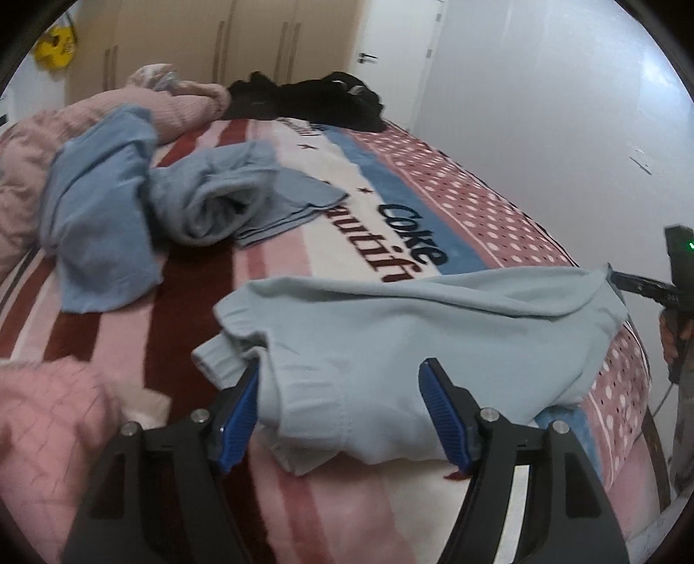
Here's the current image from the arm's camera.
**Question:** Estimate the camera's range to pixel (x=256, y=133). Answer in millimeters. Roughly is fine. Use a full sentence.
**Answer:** Along the camera's viewing axis, pixel (x=256, y=133) is 581mm out.

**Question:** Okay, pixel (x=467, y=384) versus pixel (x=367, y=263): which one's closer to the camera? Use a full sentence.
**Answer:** Between pixel (x=467, y=384) and pixel (x=367, y=263), the one that comes first in depth is pixel (x=467, y=384).

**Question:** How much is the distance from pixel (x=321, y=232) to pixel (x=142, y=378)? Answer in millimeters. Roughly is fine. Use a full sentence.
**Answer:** Pixel (x=321, y=232) and pixel (x=142, y=378) are 231mm apart.

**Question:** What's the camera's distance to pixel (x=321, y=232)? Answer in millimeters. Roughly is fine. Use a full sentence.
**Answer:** Judging by eye, pixel (x=321, y=232) is 294mm from the camera.

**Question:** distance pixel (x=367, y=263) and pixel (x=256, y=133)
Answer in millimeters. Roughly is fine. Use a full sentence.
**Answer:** Measured in 3D, the distance from pixel (x=367, y=263) to pixel (x=256, y=133) is 558mm.

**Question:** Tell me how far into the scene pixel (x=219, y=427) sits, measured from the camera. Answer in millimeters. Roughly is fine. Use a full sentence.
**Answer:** The z-distance from the camera to pixel (x=219, y=427) is 69mm.

